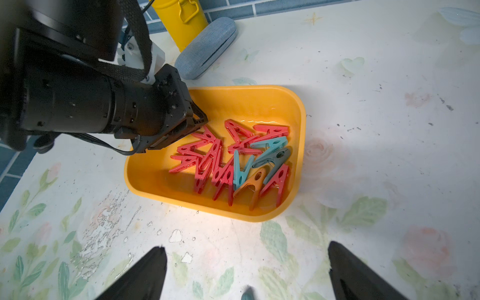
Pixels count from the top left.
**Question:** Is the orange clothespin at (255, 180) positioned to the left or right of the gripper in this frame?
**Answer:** Right, as far as I can tell.

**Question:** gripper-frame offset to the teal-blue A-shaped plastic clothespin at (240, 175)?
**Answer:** The gripper should go 0.3 centimetres left, 5.0 centimetres down and 15.0 centimetres forward.

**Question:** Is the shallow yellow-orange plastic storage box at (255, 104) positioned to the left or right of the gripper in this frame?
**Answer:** Right, as far as I can tell.

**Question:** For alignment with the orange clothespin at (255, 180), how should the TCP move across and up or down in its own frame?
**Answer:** The alignment correction needed for the orange clothespin at (255, 180) in the gripper's frame is 1.8 centimetres right and 5.1 centimetres down.

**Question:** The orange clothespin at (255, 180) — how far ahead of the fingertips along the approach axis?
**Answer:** Something like 13.9 centimetres.

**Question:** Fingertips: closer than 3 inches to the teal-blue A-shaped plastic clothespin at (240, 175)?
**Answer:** No

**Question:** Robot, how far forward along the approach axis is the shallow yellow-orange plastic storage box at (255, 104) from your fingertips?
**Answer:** About 20.7 centimetres along the axis.

